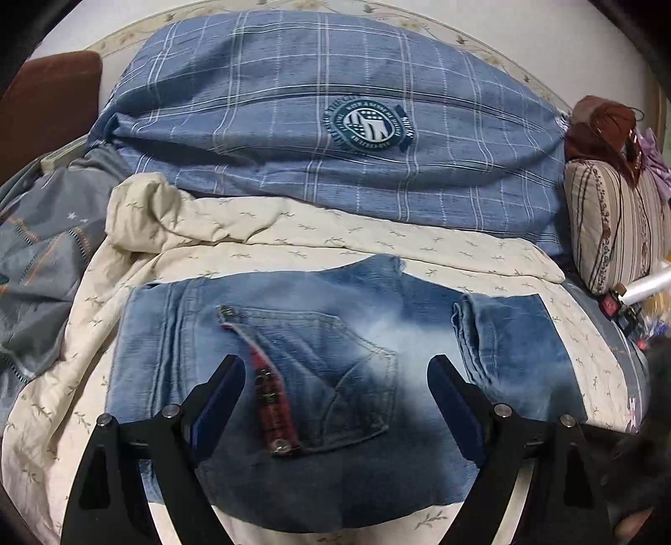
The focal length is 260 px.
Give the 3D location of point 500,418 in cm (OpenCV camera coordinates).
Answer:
(5.4, 4.3, 6.4)

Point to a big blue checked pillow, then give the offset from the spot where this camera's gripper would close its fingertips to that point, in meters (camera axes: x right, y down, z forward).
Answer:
(293, 125), offset (-0.063, -0.284, 0.204)

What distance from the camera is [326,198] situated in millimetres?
388

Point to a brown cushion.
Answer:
[45,105]

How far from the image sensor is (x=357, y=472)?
4.64 inches

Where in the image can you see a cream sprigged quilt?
(63, 356)

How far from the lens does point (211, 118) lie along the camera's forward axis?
32.3cm

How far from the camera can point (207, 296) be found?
0.597 feet

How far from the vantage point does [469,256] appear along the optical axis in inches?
14.49

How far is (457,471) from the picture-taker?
126 millimetres

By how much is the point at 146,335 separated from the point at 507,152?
0.617 metres

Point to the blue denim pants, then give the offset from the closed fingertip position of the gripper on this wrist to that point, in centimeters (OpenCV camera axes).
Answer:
(293,461), offset (-2.1, 5.5, -2.0)

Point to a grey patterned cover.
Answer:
[42, 251]

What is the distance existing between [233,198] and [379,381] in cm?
35.1

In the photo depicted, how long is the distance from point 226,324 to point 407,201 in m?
0.360

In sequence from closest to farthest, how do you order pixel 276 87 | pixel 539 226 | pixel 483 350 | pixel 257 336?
pixel 257 336 → pixel 483 350 → pixel 276 87 → pixel 539 226

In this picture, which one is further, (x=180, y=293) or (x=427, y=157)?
(x=427, y=157)

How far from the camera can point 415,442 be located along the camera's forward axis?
5.65 inches

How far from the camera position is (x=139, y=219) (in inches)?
9.28

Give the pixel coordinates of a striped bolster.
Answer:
[607, 226]

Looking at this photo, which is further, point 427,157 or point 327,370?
point 427,157

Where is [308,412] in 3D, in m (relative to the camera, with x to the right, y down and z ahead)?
(-0.015, 0.071, 0.136)

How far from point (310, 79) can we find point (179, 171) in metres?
0.270
